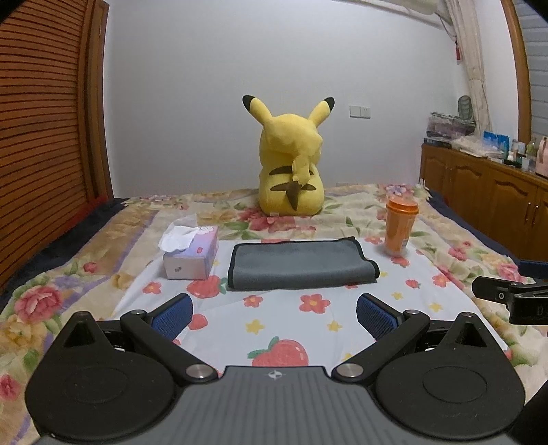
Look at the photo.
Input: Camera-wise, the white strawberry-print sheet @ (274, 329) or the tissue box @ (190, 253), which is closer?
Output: white strawberry-print sheet
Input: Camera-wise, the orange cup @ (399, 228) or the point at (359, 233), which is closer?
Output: orange cup @ (399, 228)
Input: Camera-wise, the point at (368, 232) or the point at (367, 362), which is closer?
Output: point at (367, 362)
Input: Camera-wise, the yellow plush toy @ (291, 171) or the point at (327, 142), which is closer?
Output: yellow plush toy @ (291, 171)
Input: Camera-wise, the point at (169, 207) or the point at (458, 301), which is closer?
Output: point at (458, 301)
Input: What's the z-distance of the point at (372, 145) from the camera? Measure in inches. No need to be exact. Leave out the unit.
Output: 71
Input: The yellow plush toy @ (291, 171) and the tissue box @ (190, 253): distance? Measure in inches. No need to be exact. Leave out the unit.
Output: 19
